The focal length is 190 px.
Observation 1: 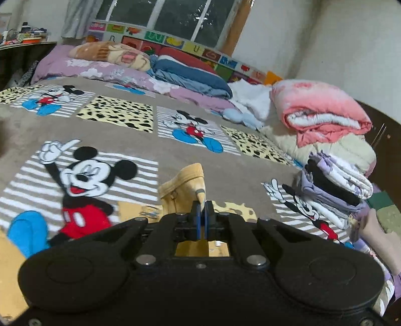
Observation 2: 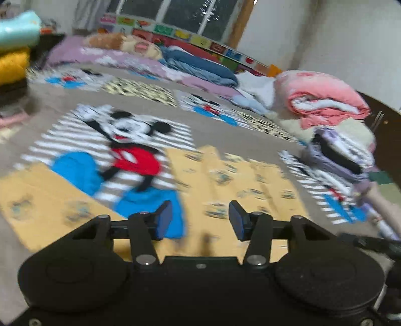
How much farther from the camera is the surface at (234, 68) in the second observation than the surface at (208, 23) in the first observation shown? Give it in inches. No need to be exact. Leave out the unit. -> 11
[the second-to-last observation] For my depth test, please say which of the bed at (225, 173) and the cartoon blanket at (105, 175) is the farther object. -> bed
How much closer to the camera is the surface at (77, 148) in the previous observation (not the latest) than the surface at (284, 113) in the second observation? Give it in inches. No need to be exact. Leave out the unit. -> 27
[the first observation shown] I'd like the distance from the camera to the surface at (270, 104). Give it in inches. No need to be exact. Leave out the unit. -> 46
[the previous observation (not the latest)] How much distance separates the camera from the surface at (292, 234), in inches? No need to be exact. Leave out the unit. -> 3
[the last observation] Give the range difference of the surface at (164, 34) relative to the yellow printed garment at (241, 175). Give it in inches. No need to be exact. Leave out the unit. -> 37
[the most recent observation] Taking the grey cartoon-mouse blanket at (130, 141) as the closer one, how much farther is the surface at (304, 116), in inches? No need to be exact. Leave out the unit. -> 23
